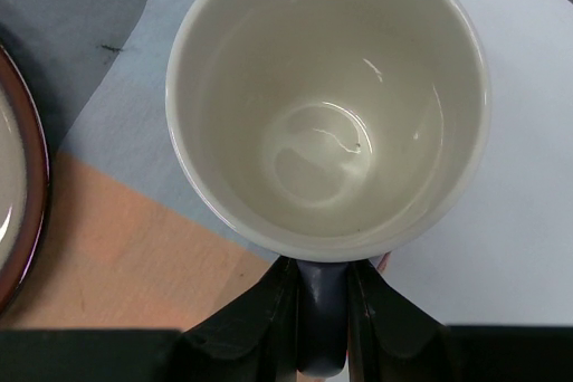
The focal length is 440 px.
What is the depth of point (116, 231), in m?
0.219
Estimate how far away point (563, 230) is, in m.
0.256
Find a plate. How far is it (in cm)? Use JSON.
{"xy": [7, 142], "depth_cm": 21.1}
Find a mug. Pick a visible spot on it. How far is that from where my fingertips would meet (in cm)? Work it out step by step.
Where the fingertips would meet: pixel (322, 257), depth: about 14.9 cm
Mug: pixel (327, 97), depth: about 14.8 cm
Ahead = object depth - fingertip depth = 14.8 - 14.9 = -0.1 cm
Right of the fingertips: about 0.2 cm
Down from the fingertips: about -5.4 cm
Total distance = sqrt(ahead^2 + right^2 + down^2) = sqrt((-0.1)^2 + 0.2^2 + (-5.4)^2) = 5.4 cm
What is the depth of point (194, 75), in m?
0.111
